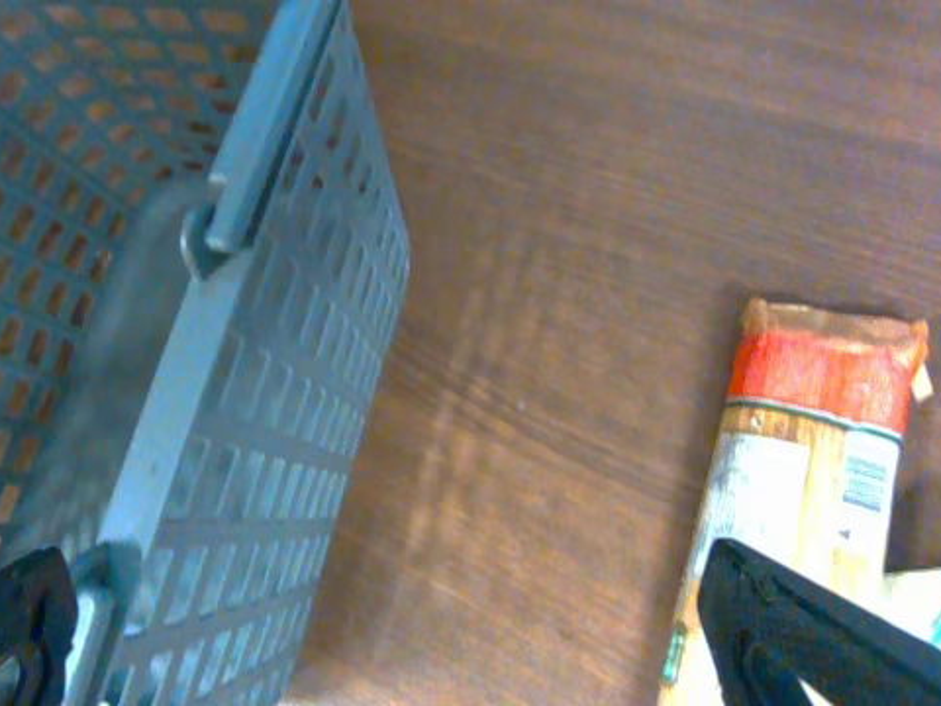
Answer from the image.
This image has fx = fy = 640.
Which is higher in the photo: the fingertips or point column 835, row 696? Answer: the fingertips
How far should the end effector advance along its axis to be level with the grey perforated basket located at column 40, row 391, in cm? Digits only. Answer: 32
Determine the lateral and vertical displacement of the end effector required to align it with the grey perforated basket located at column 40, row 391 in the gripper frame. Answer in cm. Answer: left 25, down 15
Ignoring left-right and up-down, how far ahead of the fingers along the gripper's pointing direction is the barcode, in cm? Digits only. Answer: 20
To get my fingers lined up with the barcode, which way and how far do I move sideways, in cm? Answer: right 25
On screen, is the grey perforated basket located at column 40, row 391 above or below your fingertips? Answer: above
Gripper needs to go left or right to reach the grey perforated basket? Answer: left
